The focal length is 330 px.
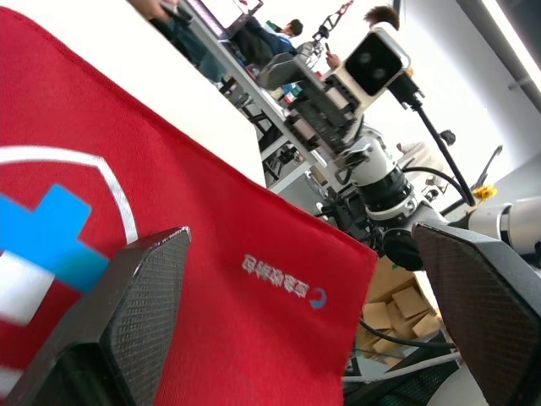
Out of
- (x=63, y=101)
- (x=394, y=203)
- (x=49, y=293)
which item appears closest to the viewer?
(x=49, y=293)

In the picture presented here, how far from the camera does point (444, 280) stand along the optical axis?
0.285 feet

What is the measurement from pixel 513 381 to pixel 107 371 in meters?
0.07

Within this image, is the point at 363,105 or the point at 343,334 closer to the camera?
the point at 343,334

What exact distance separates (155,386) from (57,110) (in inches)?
3.56

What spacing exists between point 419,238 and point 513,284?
0.137 feet

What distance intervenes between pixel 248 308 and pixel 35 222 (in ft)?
0.23

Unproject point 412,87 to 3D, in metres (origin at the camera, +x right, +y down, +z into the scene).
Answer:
(0.115, -0.099, 0.274)

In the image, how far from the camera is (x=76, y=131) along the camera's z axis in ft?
0.35

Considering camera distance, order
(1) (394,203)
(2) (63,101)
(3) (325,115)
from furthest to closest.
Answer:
1. (1) (394,203)
2. (3) (325,115)
3. (2) (63,101)

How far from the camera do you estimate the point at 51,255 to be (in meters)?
0.09

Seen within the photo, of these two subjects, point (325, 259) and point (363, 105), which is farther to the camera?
point (363, 105)

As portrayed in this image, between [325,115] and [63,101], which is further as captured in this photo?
[325,115]

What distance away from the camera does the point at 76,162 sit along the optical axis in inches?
4.04

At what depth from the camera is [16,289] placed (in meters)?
0.08

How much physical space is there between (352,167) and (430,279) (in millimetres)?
224

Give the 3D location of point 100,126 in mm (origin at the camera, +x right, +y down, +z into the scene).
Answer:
(-61, -28, 115)

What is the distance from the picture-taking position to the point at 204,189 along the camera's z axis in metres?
0.13

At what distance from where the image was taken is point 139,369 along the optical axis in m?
0.06

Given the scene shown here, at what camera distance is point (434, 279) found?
9.4 cm

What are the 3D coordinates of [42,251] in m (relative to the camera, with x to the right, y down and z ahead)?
(-0.060, 0.011, 0.085)

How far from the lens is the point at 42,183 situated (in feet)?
0.30
